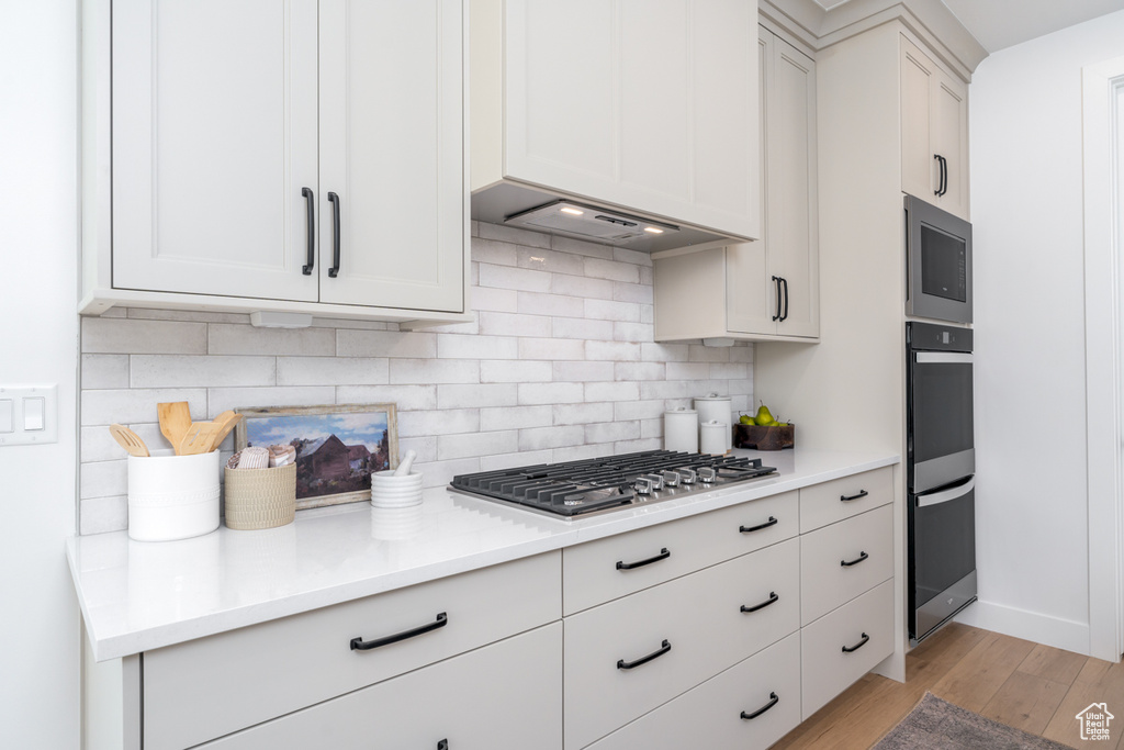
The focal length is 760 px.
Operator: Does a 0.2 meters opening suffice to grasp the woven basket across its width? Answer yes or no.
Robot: yes
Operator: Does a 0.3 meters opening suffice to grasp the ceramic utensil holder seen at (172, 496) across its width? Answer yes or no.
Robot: yes
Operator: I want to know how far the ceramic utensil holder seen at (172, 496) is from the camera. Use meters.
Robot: I'd estimate 1.55 meters.
